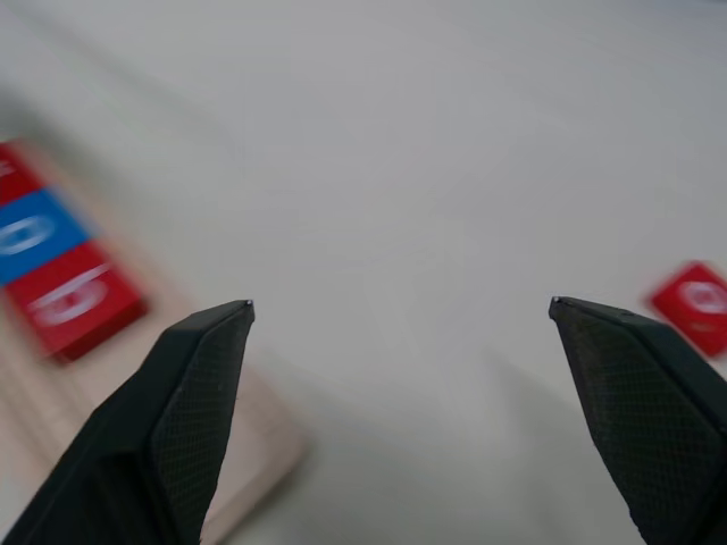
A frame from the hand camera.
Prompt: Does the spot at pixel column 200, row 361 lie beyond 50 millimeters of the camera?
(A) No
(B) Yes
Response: (B)

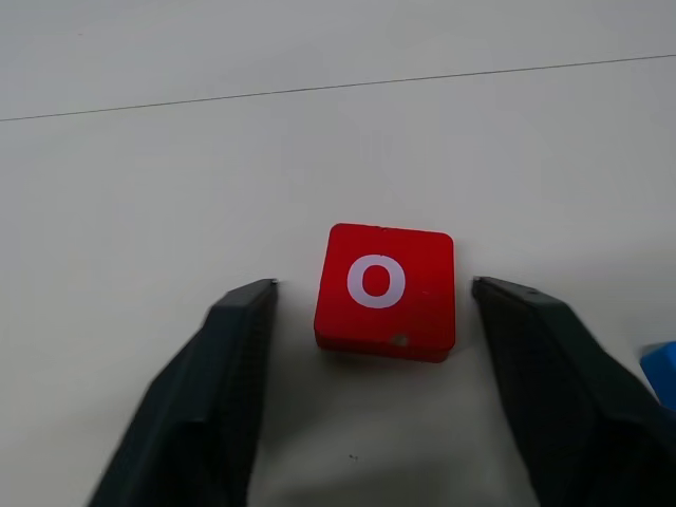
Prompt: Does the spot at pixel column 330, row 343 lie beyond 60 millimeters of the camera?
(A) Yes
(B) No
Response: (A)

